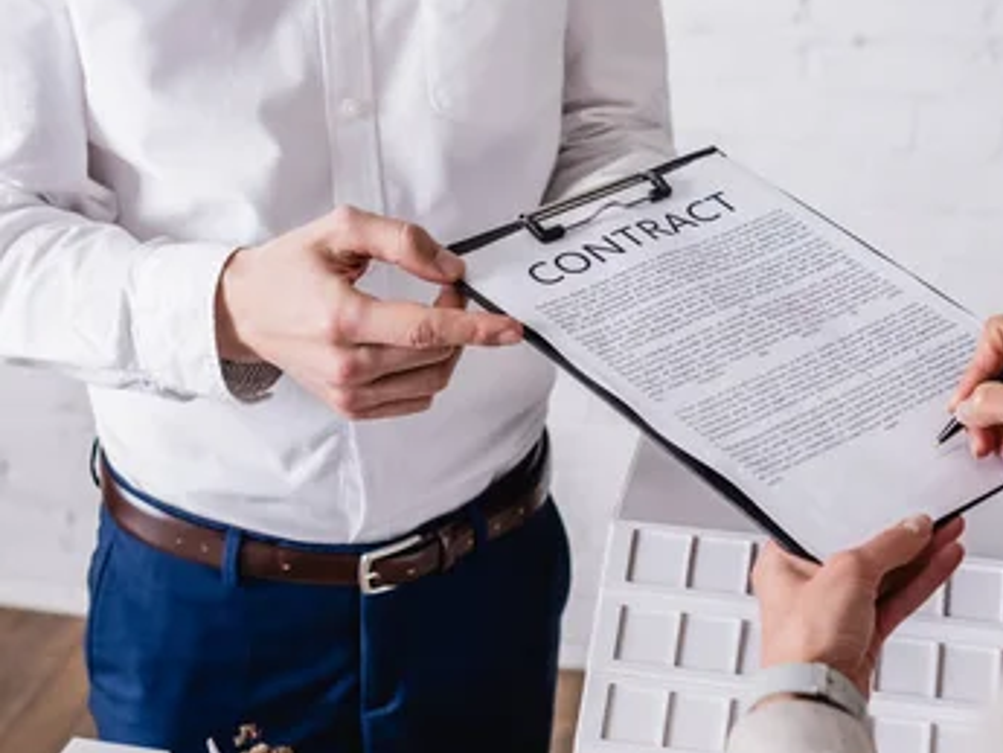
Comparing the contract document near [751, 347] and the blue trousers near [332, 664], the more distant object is the blue trousers.
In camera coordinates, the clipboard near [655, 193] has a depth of 1.50 m.
